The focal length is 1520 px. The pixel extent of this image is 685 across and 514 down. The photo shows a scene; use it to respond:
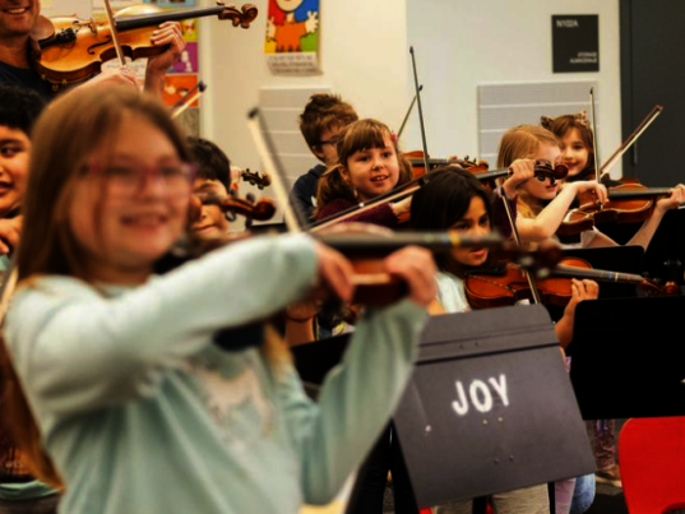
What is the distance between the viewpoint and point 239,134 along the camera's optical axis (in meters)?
7.16

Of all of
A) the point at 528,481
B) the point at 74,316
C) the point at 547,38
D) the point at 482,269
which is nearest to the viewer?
the point at 74,316

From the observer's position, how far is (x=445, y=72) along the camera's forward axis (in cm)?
615

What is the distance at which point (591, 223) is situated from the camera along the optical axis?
15.2ft

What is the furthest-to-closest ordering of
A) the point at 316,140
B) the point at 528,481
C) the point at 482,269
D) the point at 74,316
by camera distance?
the point at 316,140, the point at 482,269, the point at 528,481, the point at 74,316

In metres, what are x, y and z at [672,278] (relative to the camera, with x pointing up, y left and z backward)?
(-0.07, -1.06, -4.89)

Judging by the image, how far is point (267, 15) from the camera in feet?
22.3

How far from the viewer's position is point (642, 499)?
394 centimetres

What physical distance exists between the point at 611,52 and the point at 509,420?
13.7 ft

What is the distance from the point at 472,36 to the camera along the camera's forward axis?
6.20 metres

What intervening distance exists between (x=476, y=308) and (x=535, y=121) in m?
2.76

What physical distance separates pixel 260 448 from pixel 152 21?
8.25 feet

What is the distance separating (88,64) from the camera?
361 cm

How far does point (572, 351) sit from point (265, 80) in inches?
158

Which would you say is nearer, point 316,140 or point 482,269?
point 482,269

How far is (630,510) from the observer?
3.97 meters

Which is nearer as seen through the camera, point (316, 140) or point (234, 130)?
point (316, 140)

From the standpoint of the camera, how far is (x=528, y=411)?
8.64 ft

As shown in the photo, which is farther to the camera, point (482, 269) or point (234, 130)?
point (234, 130)

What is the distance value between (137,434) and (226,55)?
229 inches

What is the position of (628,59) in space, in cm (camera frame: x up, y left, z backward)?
(86, -124, -654)

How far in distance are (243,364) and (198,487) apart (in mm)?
142

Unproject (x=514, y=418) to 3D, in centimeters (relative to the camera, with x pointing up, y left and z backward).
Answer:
(-28, -29, -261)
